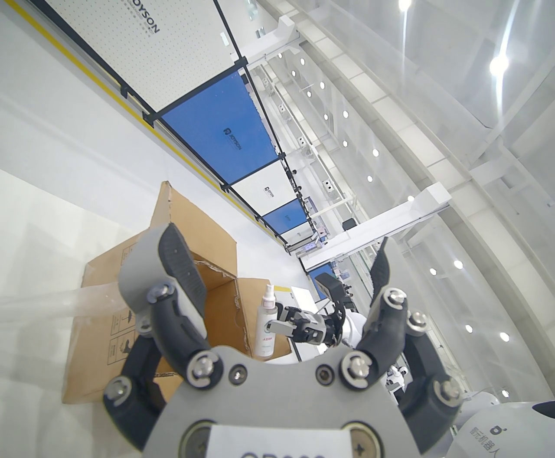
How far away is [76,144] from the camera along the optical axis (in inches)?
44.41

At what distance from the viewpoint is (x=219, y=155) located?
2.738m

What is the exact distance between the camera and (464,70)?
4016 millimetres

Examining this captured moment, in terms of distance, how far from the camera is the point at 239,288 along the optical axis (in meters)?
0.603

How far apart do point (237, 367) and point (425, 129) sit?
23.239 ft

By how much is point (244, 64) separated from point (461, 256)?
6.714 meters

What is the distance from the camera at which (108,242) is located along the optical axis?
0.451 metres

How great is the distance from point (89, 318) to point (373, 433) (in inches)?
17.67

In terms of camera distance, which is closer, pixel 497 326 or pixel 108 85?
pixel 108 85

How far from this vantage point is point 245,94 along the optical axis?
221.5 centimetres

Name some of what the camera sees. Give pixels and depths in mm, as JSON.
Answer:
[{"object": "box", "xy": [103, 276], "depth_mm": 352}, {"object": "held bottle", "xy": [263, 322], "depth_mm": 421}]

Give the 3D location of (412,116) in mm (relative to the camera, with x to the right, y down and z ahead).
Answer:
(3582, -3117, 5520)

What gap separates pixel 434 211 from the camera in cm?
510.4

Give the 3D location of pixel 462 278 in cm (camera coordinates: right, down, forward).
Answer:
(508.8, 137.7, 559.6)

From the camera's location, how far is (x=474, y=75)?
389.8cm

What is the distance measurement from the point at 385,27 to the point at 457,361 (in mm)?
9593

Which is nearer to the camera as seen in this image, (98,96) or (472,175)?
(98,96)
